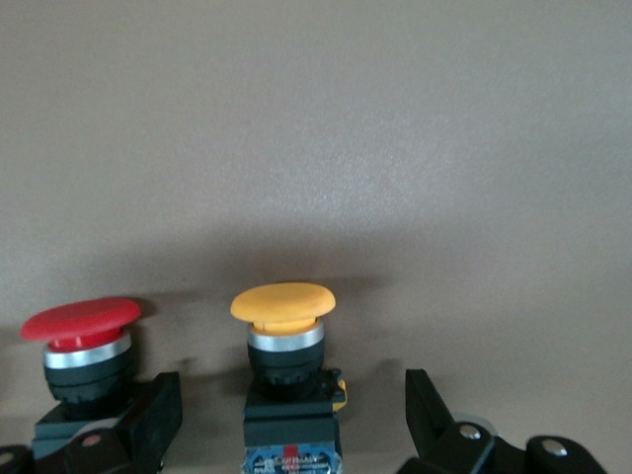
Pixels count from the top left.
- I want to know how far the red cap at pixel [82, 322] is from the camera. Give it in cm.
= 13.9
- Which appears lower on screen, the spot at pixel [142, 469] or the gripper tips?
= the spot at pixel [142, 469]
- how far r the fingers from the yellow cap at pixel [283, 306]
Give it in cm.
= 4.2
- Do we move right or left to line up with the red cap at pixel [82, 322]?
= left
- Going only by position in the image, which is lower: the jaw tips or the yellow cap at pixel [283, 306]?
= the jaw tips
